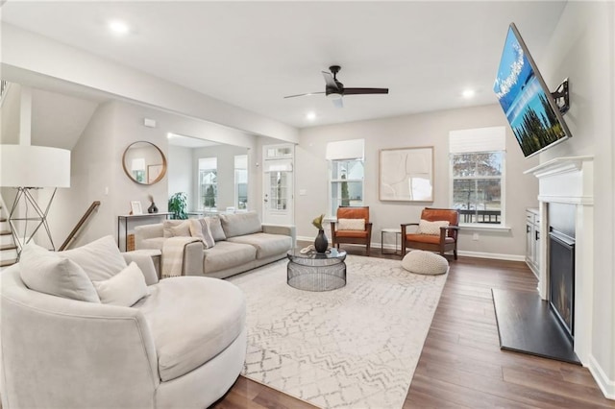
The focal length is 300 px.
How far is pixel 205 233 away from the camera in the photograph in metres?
4.02

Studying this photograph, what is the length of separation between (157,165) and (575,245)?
5.55 metres

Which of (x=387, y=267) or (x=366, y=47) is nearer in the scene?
(x=366, y=47)

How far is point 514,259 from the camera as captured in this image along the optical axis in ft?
16.8

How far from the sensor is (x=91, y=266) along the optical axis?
194 centimetres

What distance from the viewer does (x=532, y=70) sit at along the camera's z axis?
7.04 feet

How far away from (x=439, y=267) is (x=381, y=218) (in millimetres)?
2285

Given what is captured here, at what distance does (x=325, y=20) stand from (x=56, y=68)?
9.45ft

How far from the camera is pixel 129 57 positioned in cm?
357

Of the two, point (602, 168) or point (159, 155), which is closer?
point (602, 168)

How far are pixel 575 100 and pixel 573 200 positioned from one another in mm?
796

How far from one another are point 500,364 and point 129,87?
4767 mm

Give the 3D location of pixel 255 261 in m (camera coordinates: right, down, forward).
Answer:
(-0.76, 0.83, 4.39)

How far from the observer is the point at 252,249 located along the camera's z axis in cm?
426

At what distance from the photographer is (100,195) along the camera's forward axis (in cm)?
484

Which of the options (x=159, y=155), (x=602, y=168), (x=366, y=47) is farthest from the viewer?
(x=159, y=155)

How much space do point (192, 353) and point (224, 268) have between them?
2.40 metres

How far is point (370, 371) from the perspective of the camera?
6.41 ft

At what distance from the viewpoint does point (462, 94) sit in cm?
482

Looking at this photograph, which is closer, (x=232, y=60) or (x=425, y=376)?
(x=425, y=376)

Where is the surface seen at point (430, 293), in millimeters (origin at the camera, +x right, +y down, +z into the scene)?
(1406, 1012, 3436)

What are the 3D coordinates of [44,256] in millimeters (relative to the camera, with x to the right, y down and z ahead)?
(-1373, 274, 1577)

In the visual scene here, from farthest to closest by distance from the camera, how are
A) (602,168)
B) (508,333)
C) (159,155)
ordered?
(159,155) > (508,333) > (602,168)
